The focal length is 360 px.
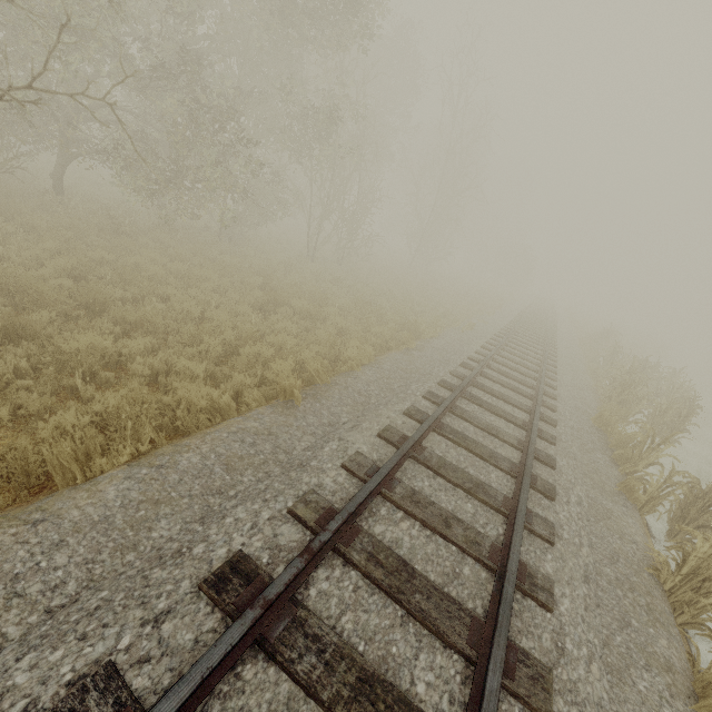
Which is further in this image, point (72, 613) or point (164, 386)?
point (164, 386)

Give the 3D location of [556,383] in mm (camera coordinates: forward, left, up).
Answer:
(10922, -6161, -836)

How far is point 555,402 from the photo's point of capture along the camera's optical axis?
921 cm

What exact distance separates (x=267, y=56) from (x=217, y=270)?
996 centimetres

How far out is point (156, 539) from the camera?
2.98 m

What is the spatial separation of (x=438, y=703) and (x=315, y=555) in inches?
49.7

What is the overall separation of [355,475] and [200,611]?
207cm

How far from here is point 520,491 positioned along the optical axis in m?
4.68

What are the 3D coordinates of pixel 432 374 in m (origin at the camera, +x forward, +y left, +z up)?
(8.23, -1.76, -0.42)

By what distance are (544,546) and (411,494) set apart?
169 centimetres

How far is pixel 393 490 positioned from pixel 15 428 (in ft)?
14.6

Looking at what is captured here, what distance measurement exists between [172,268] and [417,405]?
25.5 ft

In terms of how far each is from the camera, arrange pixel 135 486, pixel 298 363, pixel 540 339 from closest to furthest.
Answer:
1. pixel 135 486
2. pixel 298 363
3. pixel 540 339

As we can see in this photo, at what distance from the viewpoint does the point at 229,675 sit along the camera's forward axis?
2219mm

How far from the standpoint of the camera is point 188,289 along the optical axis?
866 cm

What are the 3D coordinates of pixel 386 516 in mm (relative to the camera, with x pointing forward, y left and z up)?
(3812, -328, -1722)

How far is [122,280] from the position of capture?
819 cm

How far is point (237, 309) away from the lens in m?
8.91

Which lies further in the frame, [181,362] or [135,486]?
[181,362]

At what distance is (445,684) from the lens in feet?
8.38

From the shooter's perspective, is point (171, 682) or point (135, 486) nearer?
point (171, 682)

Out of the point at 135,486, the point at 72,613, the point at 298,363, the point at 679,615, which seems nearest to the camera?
the point at 72,613

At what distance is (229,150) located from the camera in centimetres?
1112
